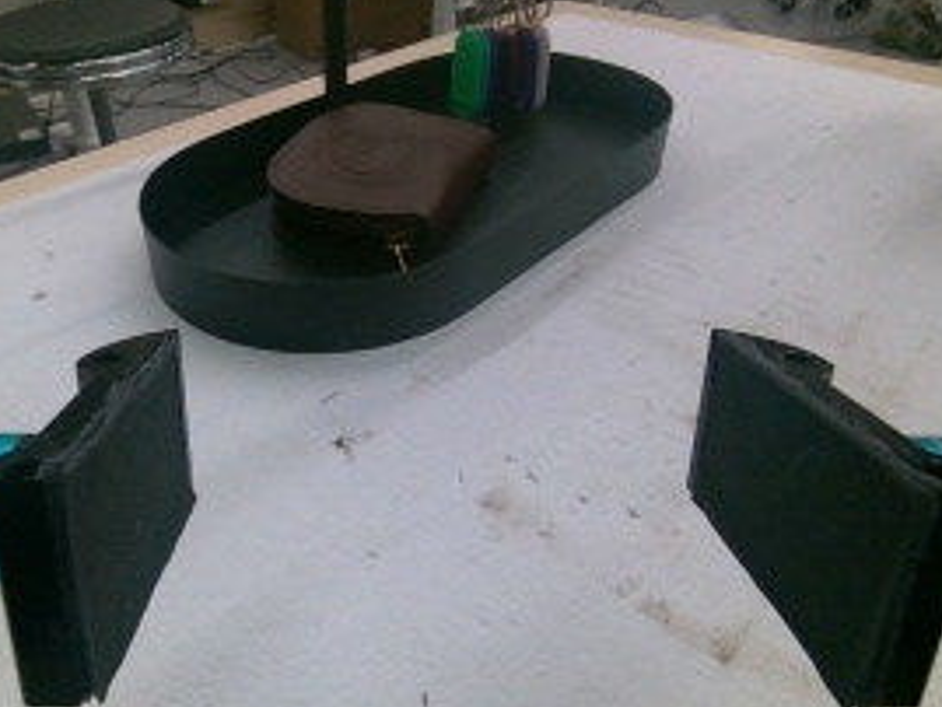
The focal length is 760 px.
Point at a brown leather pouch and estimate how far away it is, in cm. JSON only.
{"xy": [376, 169], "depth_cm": 33.1}
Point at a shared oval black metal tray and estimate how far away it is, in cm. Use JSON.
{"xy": [264, 295], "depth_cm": 26.5}
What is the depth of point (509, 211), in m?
0.359
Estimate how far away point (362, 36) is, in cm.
254.1
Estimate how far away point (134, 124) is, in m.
2.155
